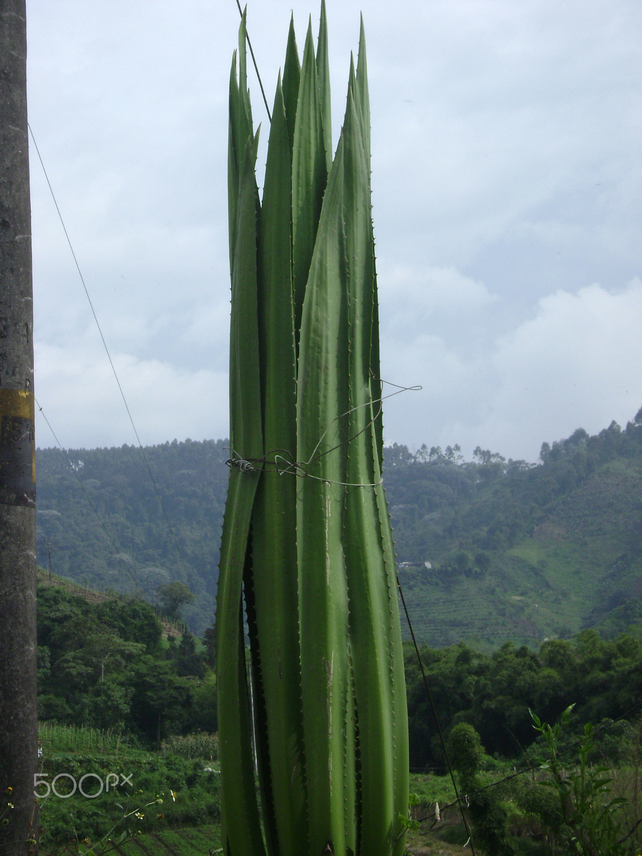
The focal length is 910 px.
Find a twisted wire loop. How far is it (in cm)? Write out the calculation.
Pixel: (302, 466)
Endpoints: (230, 468), (420, 388)
Size in the image = sqrt((420 - 230)^2 + (468 - 388)^2) = 206 px
Physical size ≈ 40.0 cm
Depth = focal length * physical size / size in the image = 910 * 40.0 / 206 = 176.7 cm
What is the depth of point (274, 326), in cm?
180.1
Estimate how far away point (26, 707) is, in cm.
190.8
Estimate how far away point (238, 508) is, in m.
1.774
